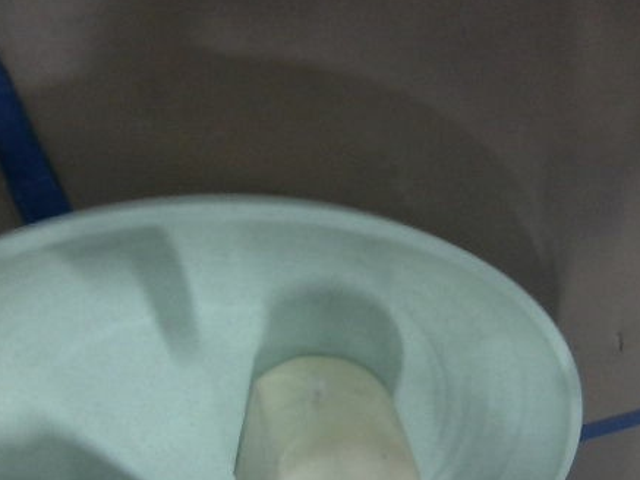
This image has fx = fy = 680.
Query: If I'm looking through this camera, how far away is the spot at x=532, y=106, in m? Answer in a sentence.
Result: The distance from the camera to the spot at x=532, y=106 is 0.146 metres.
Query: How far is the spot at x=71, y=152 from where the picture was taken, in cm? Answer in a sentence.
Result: Along the camera's viewing axis, the spot at x=71, y=152 is 13.3 centimetres out.
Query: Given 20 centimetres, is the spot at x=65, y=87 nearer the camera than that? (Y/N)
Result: Y
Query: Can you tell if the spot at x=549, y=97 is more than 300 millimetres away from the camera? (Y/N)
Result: N
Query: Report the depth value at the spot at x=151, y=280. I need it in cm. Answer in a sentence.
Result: From the lens, the spot at x=151, y=280 is about 14.9 centimetres away.
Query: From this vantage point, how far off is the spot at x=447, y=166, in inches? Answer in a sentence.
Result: The spot at x=447, y=166 is at a depth of 6.0 inches.
